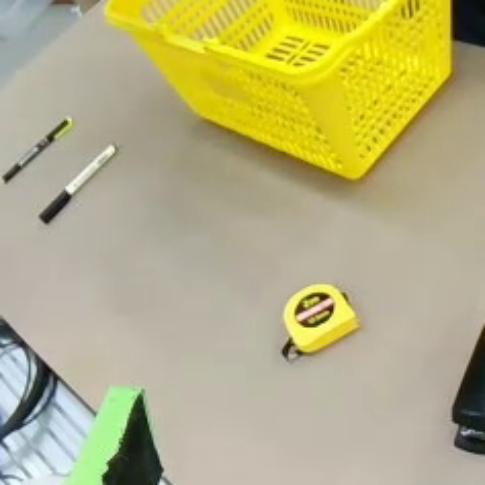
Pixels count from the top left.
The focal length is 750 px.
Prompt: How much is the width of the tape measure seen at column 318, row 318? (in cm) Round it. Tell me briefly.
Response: It's about 6cm across.

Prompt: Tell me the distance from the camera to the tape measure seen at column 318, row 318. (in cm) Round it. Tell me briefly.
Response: Roughly 67cm from the viewpoint.

